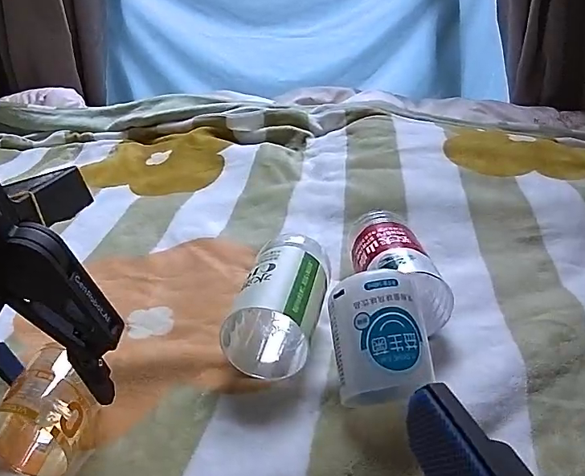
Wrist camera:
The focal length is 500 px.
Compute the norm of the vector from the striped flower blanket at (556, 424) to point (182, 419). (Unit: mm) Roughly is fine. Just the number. 240
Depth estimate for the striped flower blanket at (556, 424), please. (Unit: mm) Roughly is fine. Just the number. 266
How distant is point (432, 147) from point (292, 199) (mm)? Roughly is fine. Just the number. 212
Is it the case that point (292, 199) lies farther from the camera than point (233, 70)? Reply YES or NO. NO
